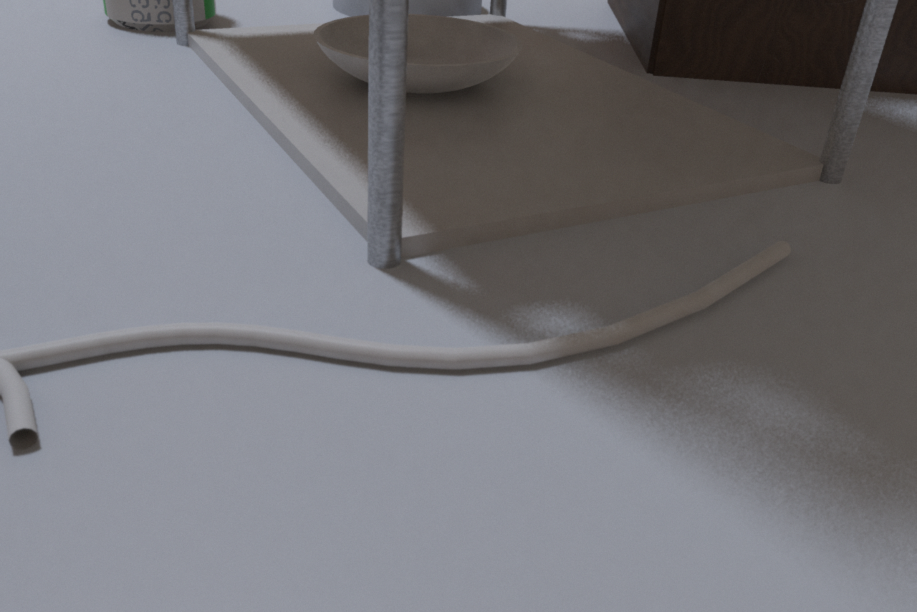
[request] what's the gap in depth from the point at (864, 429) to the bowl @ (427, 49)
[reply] 0.262 m
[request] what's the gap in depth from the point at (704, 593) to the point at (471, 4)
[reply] 0.447 m
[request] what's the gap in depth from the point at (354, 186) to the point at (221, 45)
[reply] 0.167 m
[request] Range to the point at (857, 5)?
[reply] 0.507 m
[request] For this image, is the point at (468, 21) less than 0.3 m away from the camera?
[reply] nope
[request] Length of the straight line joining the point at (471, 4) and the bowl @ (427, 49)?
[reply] 0.153 m
